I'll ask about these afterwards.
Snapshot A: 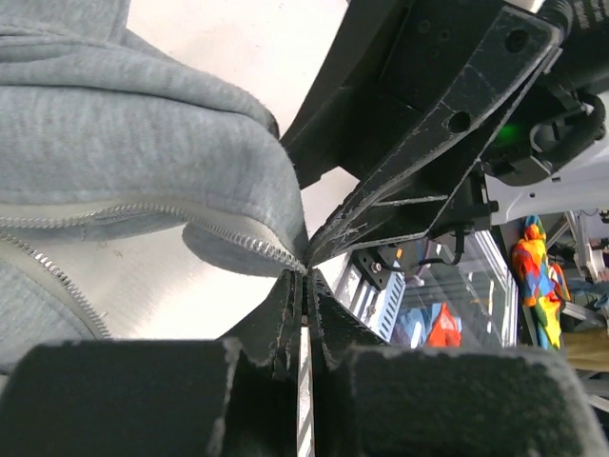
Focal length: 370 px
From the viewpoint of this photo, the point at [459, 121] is 144 millimetres away.
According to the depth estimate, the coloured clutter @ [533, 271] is 1024 millimetres from the camera.
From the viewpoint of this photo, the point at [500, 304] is 835 millimetres away.
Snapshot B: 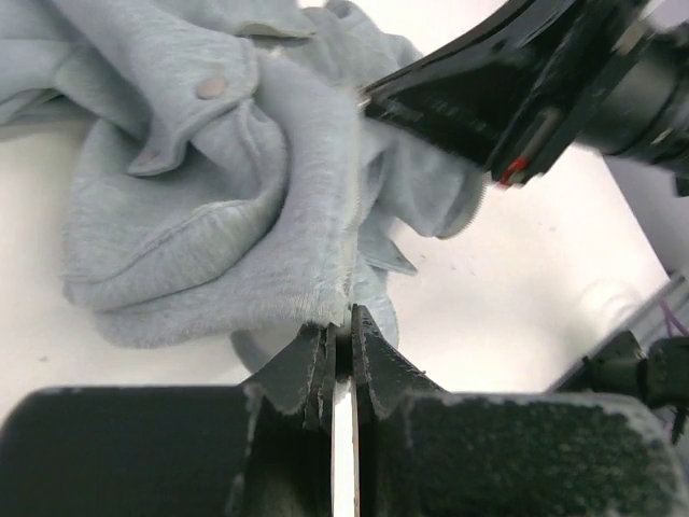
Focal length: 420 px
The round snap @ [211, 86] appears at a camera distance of 200 millimetres.
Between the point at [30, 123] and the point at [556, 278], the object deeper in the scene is the point at [556, 278].
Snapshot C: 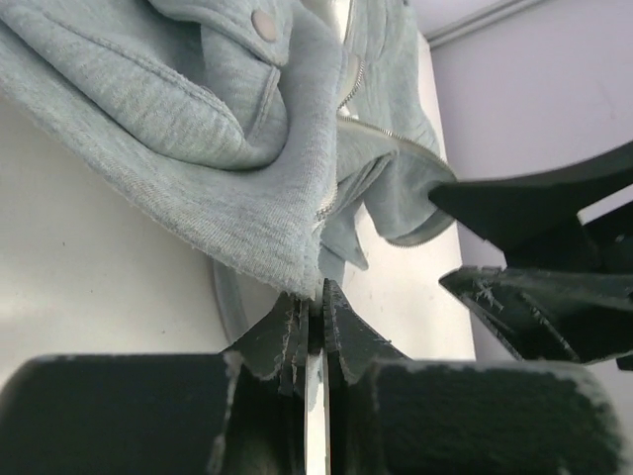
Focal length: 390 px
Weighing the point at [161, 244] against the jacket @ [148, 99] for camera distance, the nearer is the jacket @ [148, 99].
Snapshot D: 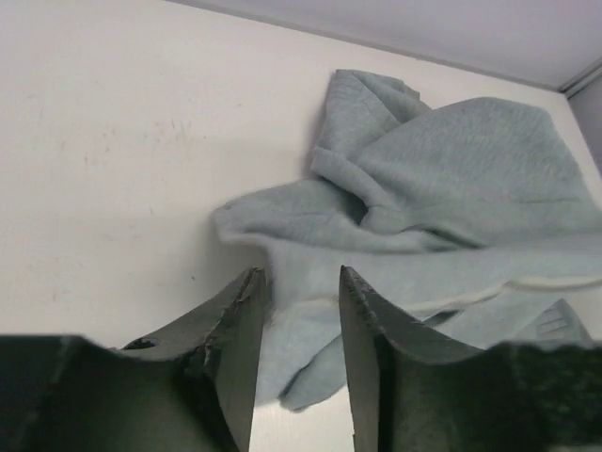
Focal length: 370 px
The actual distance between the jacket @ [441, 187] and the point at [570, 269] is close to 182 millimetres.
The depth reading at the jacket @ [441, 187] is 465 millimetres.
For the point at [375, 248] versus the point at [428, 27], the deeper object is the point at [428, 27].
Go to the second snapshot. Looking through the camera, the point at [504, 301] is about 529 millimetres away.
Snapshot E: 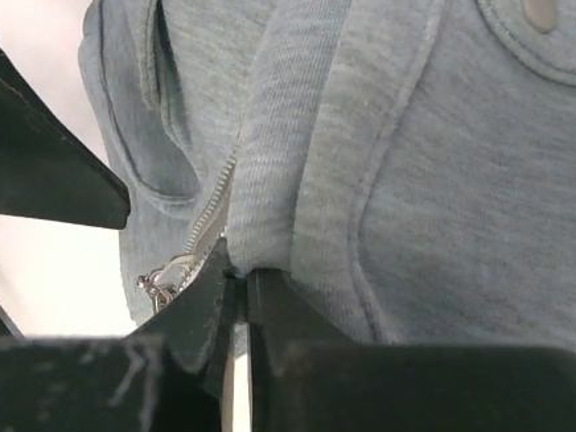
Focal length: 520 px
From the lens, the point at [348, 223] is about 117 millimetres away.
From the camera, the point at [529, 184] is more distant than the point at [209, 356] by 61 millimetres.
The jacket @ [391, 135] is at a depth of 119 millimetres.
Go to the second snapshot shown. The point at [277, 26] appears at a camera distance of 371 millimetres.
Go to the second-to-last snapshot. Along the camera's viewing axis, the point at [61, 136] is 422 millimetres out.
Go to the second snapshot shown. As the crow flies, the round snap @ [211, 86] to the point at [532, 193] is 528 millimetres.
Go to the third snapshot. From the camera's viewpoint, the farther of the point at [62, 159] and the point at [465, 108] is the point at [465, 108].
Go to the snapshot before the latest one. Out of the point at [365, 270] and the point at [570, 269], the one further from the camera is the point at [570, 269].
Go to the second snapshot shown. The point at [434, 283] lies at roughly 492 millimetres from the camera.
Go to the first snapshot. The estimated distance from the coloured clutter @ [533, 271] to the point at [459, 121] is 1062 millimetres.
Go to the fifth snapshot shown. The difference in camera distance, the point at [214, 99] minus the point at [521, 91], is 64 millimetres.
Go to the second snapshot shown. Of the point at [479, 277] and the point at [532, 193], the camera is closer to the point at [479, 277].
